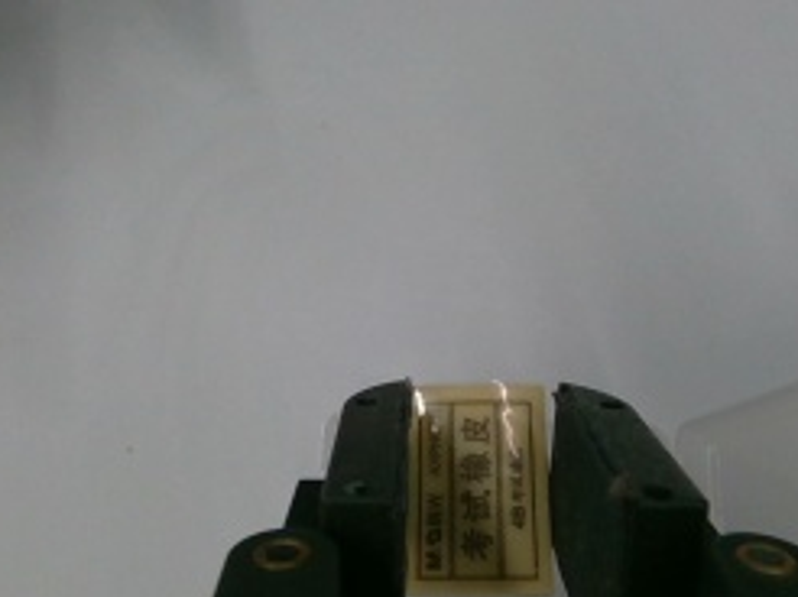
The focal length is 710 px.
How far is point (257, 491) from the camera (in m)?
0.17
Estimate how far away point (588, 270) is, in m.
0.18
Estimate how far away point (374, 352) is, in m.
0.18
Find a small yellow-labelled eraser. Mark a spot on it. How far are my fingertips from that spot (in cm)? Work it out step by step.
Where the fingertips would meet: at (467, 430), depth ≈ 11.2 cm
Small yellow-labelled eraser: at (481, 452), depth ≈ 9.0 cm
Forward = object depth - fingertip depth = 9.0 - 11.2 = -2.2 cm
Right of the fingertips ≈ 0.0 cm
Down from the fingertips ≈ 0.2 cm
Straight-line distance = √(forward² + right² + down²) = √((-2.2)² + 0.0² + 0.2²) = 2.2 cm
